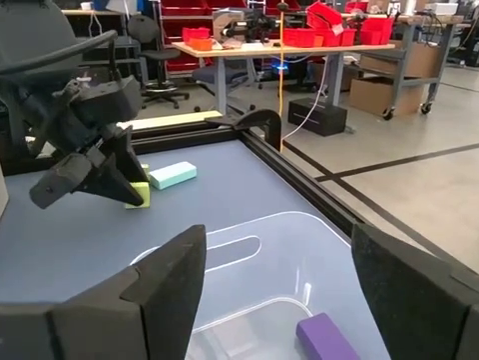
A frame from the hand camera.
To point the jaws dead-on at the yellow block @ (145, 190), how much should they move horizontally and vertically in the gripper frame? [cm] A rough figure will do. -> left 13 cm; down 9 cm
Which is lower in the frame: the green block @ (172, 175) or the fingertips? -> the fingertips
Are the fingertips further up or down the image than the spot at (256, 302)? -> up
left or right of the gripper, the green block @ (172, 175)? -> left
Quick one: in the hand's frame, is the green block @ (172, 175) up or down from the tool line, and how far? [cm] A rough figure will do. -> down 9 cm
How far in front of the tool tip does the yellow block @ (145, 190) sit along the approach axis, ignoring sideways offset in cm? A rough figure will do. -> 27 cm
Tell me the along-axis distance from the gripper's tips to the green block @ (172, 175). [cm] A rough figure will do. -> 31 cm
